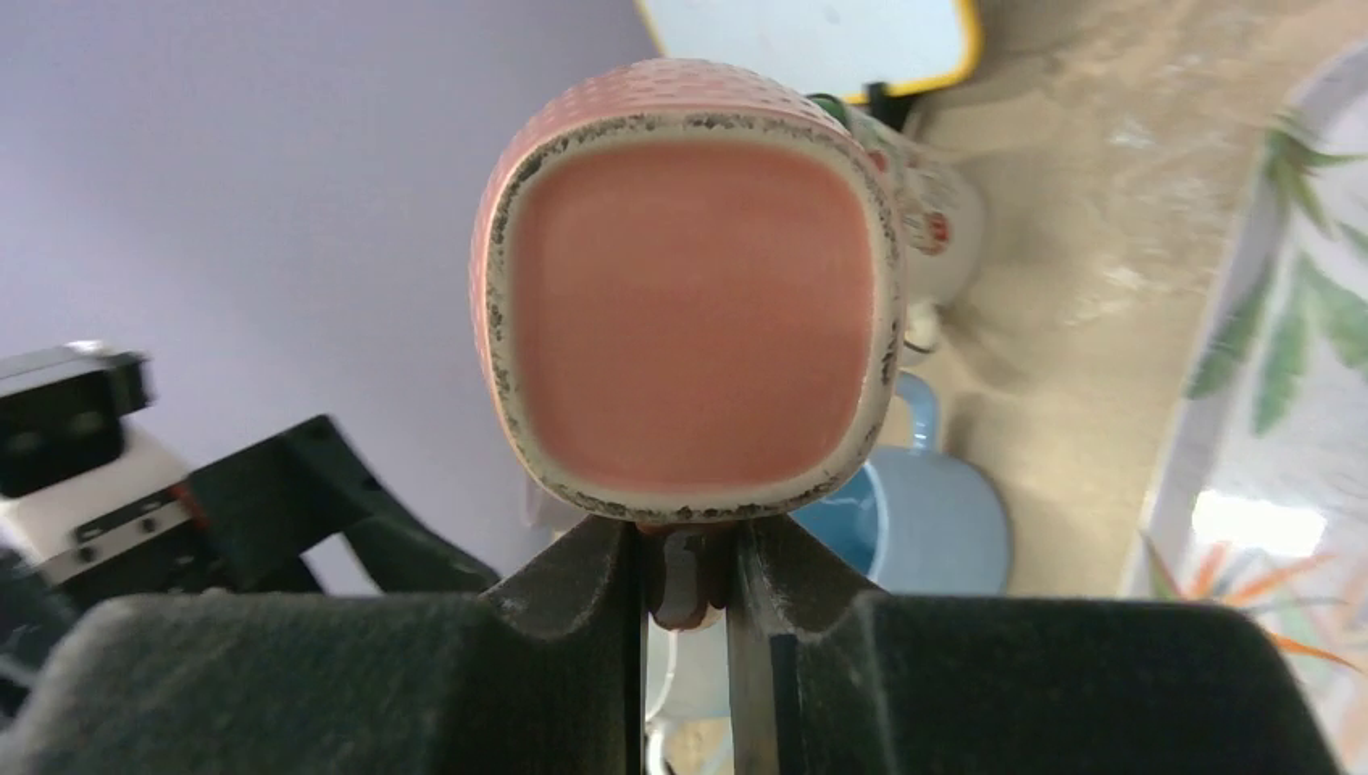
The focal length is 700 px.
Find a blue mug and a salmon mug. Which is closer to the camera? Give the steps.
Blue mug: pixel (913, 525), depth ≈ 30.7 cm
Salmon mug: pixel (691, 291), depth ≈ 8.3 cm
Depths: 8.3 < 30.7
Closer to the camera: salmon mug
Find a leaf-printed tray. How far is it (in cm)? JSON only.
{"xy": [1251, 544], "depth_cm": 25.7}
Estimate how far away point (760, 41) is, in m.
0.509
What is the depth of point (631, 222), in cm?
8.0
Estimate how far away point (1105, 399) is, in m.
0.317
